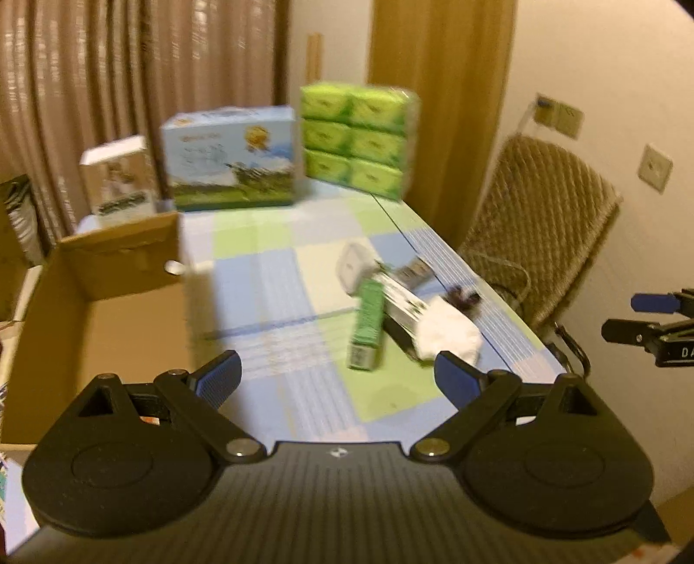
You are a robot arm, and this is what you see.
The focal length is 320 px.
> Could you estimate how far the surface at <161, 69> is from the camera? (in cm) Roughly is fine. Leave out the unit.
104
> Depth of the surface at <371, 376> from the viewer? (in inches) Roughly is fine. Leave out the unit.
15
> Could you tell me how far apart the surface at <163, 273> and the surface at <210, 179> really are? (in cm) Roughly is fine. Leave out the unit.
26
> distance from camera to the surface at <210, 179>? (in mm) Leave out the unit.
623
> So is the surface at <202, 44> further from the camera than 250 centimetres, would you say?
nope
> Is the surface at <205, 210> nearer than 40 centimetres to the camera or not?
nope
